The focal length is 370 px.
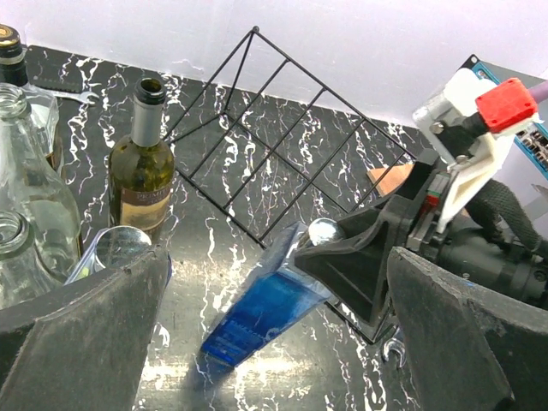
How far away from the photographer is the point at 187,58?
793mm

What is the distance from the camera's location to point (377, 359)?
589 millimetres

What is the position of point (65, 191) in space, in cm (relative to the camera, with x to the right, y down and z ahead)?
(-22.2, -1.5, 39.6)

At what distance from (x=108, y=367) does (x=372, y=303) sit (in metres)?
0.184

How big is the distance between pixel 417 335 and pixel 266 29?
0.764 m

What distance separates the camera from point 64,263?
1.440 ft

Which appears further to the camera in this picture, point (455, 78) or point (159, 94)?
point (159, 94)

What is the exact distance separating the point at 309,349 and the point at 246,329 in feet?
0.671

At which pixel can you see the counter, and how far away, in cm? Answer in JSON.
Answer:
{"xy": [182, 248], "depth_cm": 58.7}

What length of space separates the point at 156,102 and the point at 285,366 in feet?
1.308

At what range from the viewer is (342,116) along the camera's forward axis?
94.9cm

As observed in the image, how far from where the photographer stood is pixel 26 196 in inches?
13.55

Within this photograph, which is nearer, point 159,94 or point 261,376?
point 159,94

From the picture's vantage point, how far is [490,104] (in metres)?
0.156

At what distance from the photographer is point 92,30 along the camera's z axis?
72.4 cm

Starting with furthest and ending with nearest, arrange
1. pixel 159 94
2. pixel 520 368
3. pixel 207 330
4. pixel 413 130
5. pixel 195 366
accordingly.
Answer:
pixel 413 130 > pixel 207 330 > pixel 195 366 > pixel 159 94 > pixel 520 368

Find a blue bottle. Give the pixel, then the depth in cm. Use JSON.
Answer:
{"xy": [264, 308], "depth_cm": 35.9}

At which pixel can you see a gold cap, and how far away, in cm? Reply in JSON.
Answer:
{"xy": [2, 43], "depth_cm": 33.9}

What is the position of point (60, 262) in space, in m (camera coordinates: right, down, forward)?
(-0.248, 0.066, 0.431)

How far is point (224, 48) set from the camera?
2.579 ft
